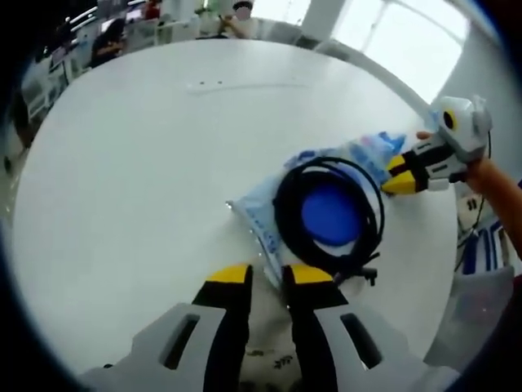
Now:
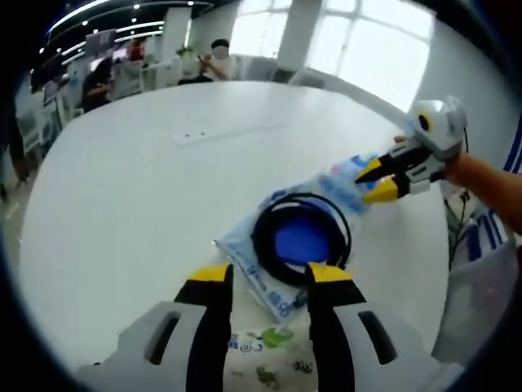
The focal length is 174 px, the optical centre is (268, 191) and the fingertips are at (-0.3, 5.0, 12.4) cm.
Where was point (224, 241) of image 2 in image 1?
[241, 204]
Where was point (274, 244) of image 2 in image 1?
[301, 215]
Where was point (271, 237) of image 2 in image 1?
[298, 205]
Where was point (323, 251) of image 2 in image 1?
[353, 227]
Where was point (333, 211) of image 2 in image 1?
[367, 184]
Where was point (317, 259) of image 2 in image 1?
[346, 238]
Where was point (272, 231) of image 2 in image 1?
[299, 198]
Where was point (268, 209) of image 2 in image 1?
[296, 171]
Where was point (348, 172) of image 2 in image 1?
[378, 147]
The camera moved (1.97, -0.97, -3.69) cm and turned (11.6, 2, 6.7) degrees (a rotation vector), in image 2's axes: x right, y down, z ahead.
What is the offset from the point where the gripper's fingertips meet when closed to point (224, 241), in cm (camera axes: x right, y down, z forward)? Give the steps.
Same point in image 1: (241, 204)
Lens distortion: too large to triangulate
Estimated depth ≈ 16.6 cm
Right of the camera ≈ -4.4 cm
Down from the camera ≈ 5.0 cm
Offset = (right, down, depth) - fingertips = (-4.4, 5.0, 16.6) - (-0.3, 5.0, 12.4) = (-4.1, 0.0, 4.2) cm
Is that point where the fingertips would close? no
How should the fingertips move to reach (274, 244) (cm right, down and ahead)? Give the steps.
Same point in image 1: (301, 215)
Lens distortion: small
With the camera's turn undone = (301, 215) rotated by (-11.6, -2, -6.7) degrees = (301, 248)
Shift in x = 301 - 274 = 27 px
Pixels from centre = 301 - 268 = 33 px
Depth = (focal length · move right - pixels from centre · move ahead) / shift = (174 · 1.97 - 33 · (-3.69)) / 27 = (342.78 - (-121.77)) / 27 = 464.55 / 27 = 17.2 cm
Right of the camera ≈ 0.7 cm
Down from the camera ≈ 5.4 cm
Offset = (right, down, depth) - fingertips = (0.7, 5.4, 17.2) - (-0.3, 5.0, 12.4) = (1.0, 0.4, 4.8) cm
Is that point where the fingertips would close? no
